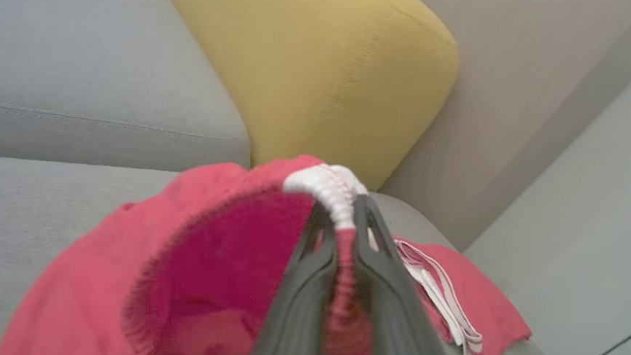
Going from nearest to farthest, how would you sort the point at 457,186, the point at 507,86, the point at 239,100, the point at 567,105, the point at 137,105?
the point at 137,105
the point at 567,105
the point at 507,86
the point at 457,186
the point at 239,100

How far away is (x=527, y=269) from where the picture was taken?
2.618ft

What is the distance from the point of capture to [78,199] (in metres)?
0.327

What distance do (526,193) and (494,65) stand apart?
329 millimetres

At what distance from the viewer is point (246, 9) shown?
0.829m

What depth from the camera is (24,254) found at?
261 mm

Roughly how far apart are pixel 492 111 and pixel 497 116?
0.70 inches

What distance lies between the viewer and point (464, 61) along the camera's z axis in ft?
2.391

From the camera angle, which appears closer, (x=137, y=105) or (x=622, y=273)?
(x=137, y=105)

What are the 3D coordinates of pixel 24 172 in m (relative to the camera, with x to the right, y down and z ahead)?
(-0.258, -0.005, 0.326)

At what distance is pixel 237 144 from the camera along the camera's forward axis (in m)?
0.648

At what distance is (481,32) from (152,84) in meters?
0.634

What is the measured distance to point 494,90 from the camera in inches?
26.73

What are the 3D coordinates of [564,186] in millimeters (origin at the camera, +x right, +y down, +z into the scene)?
(562, 22, 756)

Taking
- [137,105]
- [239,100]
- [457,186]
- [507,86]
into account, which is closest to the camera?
[137,105]

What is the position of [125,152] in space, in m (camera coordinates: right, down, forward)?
(-0.263, -0.035, 0.511)

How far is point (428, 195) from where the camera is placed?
0.771m

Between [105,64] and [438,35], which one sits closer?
[105,64]

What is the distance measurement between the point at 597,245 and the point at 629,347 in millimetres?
209

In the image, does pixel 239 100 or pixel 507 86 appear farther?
pixel 239 100

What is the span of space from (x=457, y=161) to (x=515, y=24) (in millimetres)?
290

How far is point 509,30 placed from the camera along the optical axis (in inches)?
26.08

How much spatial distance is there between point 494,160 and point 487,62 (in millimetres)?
200
